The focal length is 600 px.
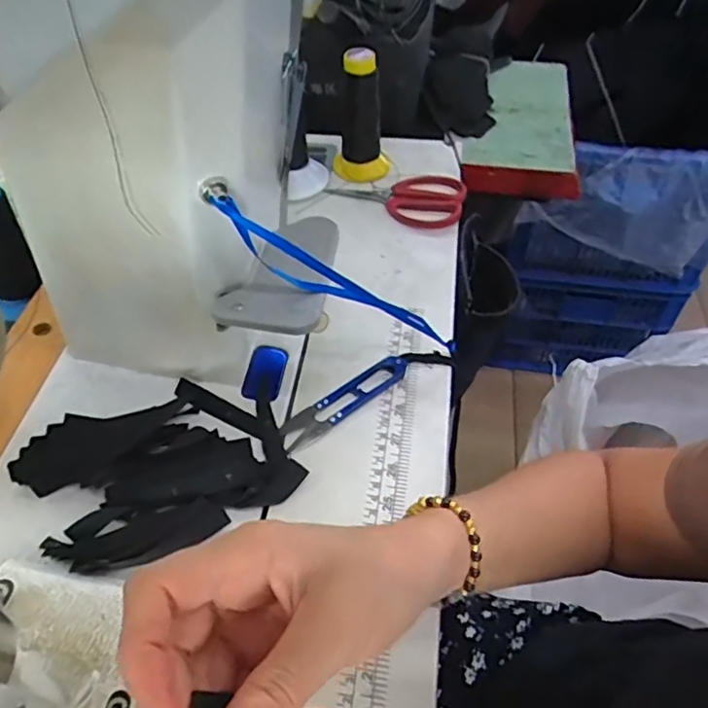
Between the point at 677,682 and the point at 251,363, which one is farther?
the point at 251,363

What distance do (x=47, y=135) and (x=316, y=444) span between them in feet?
0.824

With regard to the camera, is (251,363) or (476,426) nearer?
(251,363)

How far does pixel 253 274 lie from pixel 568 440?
0.521 m

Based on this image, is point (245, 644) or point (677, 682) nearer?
point (245, 644)

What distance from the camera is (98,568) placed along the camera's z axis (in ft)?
1.175

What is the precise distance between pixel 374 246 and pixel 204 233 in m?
0.256

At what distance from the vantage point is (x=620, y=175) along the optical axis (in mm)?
1156

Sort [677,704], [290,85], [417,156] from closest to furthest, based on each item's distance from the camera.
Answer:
[677,704]
[290,85]
[417,156]

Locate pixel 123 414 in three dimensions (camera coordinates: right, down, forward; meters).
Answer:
(-0.166, 0.044, 0.432)

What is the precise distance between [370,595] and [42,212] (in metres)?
0.282

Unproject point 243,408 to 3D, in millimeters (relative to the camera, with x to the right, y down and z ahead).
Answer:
(-83, 41, 450)

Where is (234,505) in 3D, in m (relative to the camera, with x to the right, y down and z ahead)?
(-0.078, 0.099, 0.394)

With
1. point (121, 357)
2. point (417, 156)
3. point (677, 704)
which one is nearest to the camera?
point (677, 704)

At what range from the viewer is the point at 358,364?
0.488m

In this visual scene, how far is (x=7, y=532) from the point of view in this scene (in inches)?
14.53

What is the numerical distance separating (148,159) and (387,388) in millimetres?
245

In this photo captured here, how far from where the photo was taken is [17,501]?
1.246 feet

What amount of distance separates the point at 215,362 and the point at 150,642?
29.2 cm

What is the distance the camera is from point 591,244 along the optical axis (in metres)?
1.315

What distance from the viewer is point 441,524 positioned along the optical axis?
0.867 feet

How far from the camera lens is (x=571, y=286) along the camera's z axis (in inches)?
58.20

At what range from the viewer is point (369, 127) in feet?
2.067
